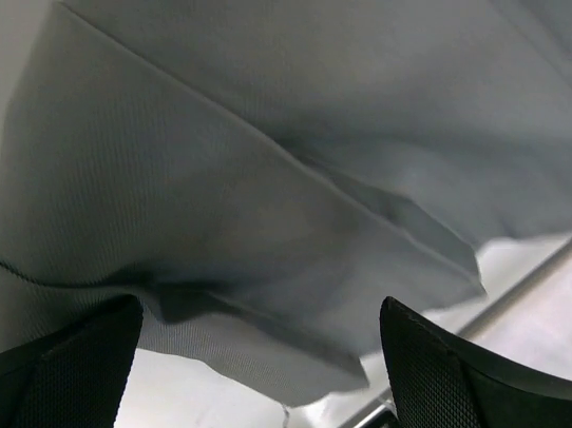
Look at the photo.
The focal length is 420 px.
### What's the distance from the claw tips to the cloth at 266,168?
4.8 cm

